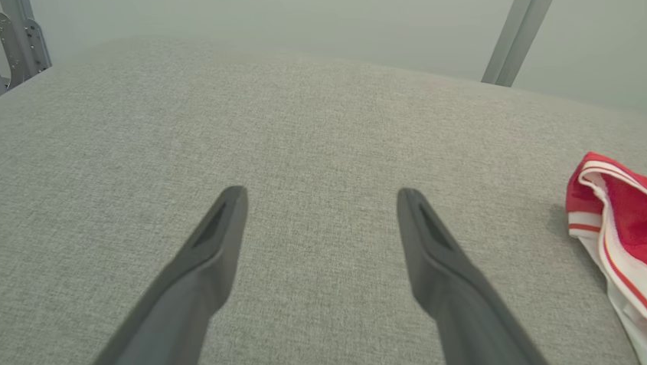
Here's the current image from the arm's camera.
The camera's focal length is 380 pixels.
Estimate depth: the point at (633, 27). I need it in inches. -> The depth is 27.9 inches.
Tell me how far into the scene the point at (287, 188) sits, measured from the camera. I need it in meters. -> 0.252 meters or so.
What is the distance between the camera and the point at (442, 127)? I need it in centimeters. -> That's 34.0 centimeters.
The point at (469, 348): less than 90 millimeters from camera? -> Yes
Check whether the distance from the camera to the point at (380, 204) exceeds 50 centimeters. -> No
